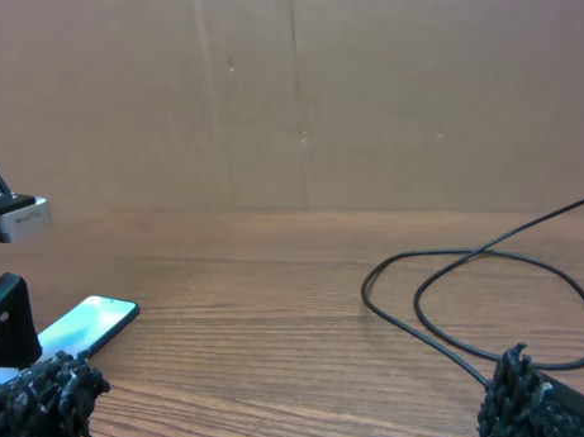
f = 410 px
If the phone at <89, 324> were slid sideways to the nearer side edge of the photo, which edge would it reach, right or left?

left

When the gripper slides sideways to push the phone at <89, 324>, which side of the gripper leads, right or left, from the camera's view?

left

